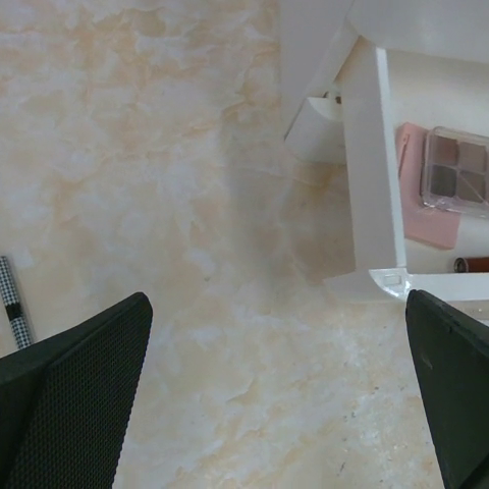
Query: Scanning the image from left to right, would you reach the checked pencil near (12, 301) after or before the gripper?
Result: before
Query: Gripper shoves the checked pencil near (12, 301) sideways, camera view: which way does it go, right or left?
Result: left
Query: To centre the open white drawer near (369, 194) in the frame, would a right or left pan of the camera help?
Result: right
